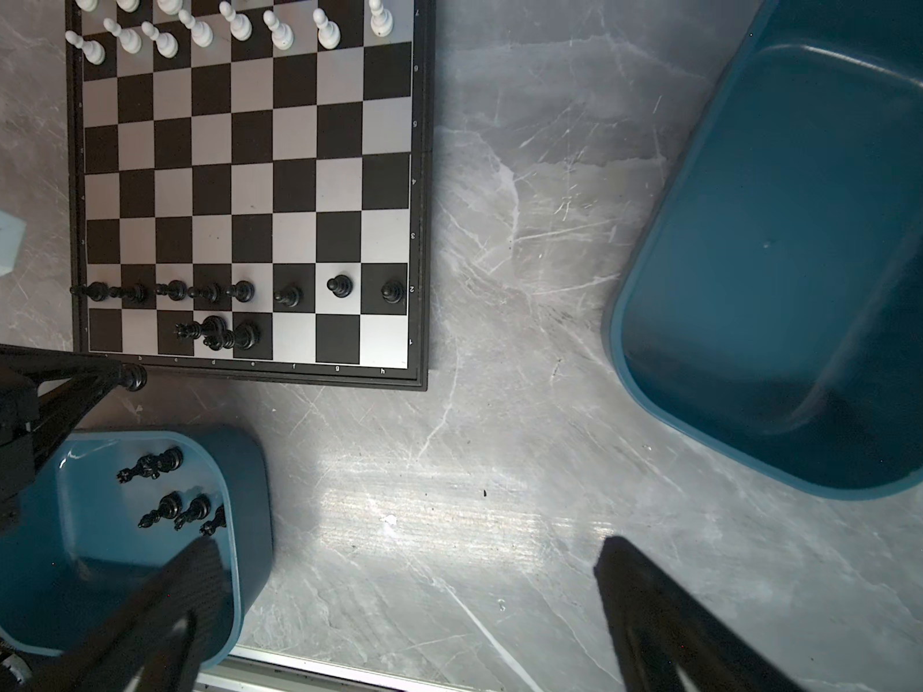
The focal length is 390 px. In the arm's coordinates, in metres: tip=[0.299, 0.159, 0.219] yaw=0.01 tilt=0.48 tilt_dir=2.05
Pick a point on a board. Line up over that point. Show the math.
Board: pixel (253, 154)
Where the gripper would land: (466, 395)
Error right in the picture: about -0.160 m
Error up in the picture: about 0.173 m
Picture right, in the arm's axes = (cos(yaw), sin(yaw)) = (cos(0.01), sin(0.01)) = (1.000, 0.010)
Picture up, in the arm's axes = (-sin(yaw), cos(yaw)) = (-0.010, 1.000)
Move = error right * picture right + error up * picture up = -0.160 * (1.000, 0.010) + 0.173 * (-0.010, 1.000) = (-0.162, 0.171) m
Goal = tip + move = (0.299, 0.159) + (-0.162, 0.171) = (0.137, 0.330) m
Distance to move = sqrt((-0.162)^2 + 0.171^2) = 0.236 m
Lined up before moving (within 0.02 m)? 0.236 >= 0.02, so no
